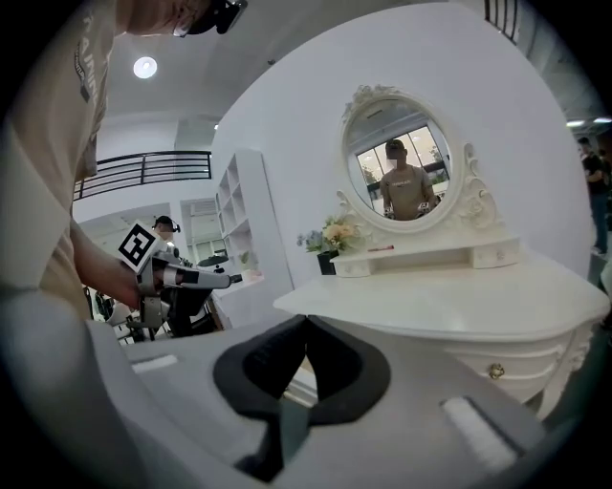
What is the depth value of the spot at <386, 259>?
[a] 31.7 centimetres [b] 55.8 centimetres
b
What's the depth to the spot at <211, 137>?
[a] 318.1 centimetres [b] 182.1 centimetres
a
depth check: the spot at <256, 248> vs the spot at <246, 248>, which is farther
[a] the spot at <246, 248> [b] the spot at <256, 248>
a
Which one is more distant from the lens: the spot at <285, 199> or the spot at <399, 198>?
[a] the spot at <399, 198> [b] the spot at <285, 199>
b
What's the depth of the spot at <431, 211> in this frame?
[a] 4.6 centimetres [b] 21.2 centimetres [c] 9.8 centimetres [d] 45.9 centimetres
d
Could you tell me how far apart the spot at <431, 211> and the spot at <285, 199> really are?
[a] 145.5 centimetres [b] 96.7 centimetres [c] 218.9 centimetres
b
